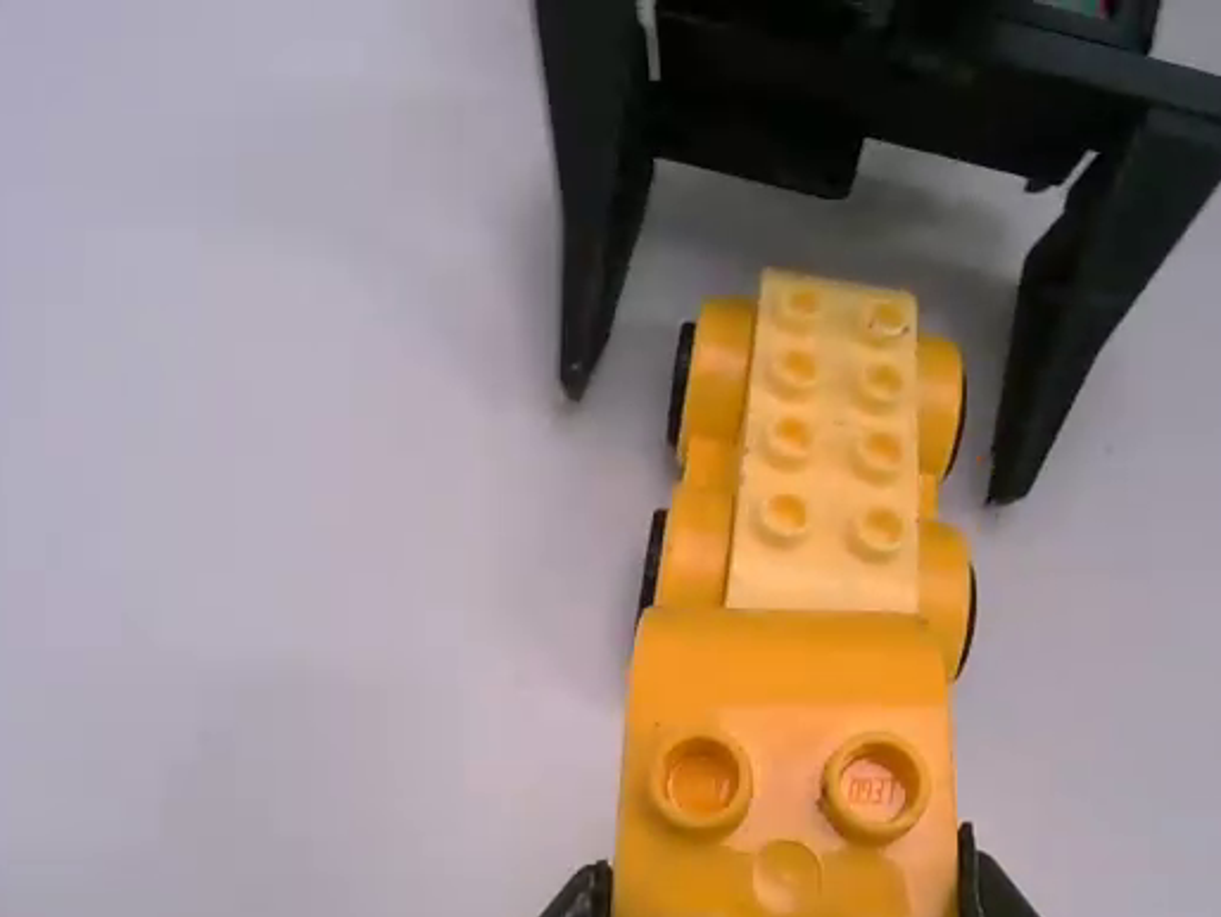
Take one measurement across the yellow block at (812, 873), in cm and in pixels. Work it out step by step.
Physical size ~ 3.2 cm
Edge pixels: (616, 873), (956, 873)
Apparent size = 956 - 616 = 340 px
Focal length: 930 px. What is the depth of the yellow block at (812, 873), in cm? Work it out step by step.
Distance from the camera = focal length * physical size / apparent size = 930 * 3.2 / 340 = 8.8 cm
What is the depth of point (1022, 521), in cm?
21.3
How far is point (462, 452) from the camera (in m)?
0.198
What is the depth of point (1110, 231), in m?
0.180
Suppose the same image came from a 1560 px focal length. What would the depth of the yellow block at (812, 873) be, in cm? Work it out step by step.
Distance from the camera = focal length * physical size / apparent size = 1560 * 3.2 / 340 = 14.7 cm
